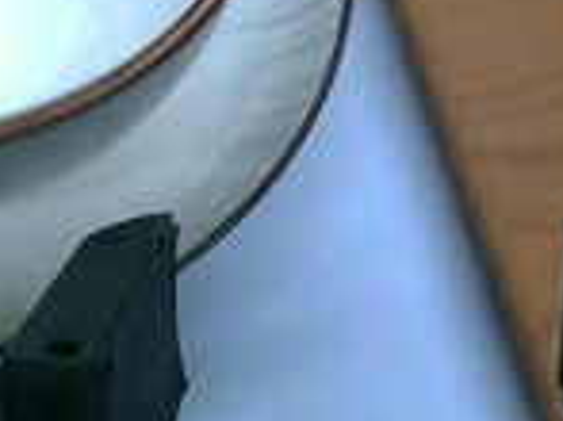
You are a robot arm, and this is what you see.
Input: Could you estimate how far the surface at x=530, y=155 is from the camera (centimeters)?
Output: around 19.6 centimeters
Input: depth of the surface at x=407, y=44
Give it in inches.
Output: around 7.8 inches
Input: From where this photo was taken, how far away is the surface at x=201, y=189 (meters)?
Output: around 0.159 meters
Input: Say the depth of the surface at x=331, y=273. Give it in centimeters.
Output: around 17.5 centimeters
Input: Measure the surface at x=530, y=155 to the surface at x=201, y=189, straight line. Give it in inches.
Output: around 3.3 inches
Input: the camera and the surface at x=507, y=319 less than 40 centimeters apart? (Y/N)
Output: Y
